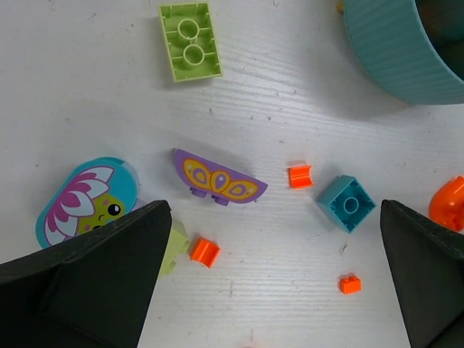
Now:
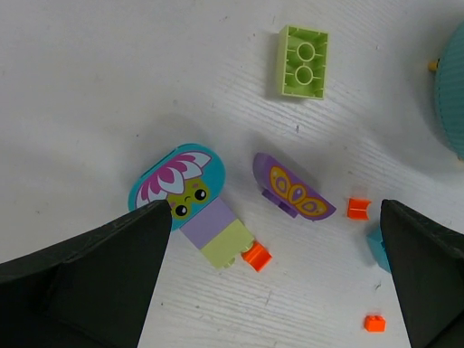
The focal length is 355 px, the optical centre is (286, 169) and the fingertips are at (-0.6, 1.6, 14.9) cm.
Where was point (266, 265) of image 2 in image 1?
[216, 258]
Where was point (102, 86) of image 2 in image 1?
out of view
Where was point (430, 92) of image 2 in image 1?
[346, 34]
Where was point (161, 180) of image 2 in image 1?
[66, 206]
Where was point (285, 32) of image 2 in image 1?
[159, 13]
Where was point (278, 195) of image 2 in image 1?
[199, 188]
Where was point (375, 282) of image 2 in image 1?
[341, 245]
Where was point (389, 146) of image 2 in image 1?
[317, 104]
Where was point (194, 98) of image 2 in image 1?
[86, 111]
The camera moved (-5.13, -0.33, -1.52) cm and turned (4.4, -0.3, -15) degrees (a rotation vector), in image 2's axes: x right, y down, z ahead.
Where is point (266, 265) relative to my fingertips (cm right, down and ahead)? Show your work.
Same point in image 1: (216, 258)
Lens distortion: small
Without the rotation = (216, 258) rotated by (-4.4, 0.3, 15) degrees = (192, 266)
Disparity in x = 192 − 266 = -74 px
Pixels from centre = 192 − 286 = -94 px
Depth = (focal length × move right − pixels from centre × move ahead) / disparity = (355 × (-5.13) − (-94) × (-1.52)) / (-74) = (-1821.15 − 142.88) / (-74) = -1964.03 / (-74) = 26.5 cm
Right of the camera = (x − centre x) × depth / focal length = (266 − 286) × 26.5 / 355 = -1.5 cm
Down from the camera = (y − centre y) × depth / focal length = (265 − 169) × 26.5 / 355 = 7.2 cm
Offset = (right, down, depth) − fingertips = (-1.5, 7.2, 26.5) − (-0.6, 1.6, 14.9) = (-0.9, 5.6, 11.6) cm
Between the fingers? no
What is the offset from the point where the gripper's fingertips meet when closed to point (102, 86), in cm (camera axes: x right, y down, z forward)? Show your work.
Same point in image 1: out of view, so can't triangulate
Depth by eye ≈ 22.6 cm
Right of the camera = (x − centre x) × depth / focal length = (102 − 286) × 22.6 / 355 = -11.7 cm
Down from the camera = (y − centre y) × depth / focal length = (86 − 169) × 22.6 / 355 = -5.3 cm
Offset = (right, down, depth) − fingertips = (-11.7, -5.3, 22.6) − (-0.6, 1.6, 14.9) = (-11.1, -6.9, 7.7) cm
Between the fingers? no
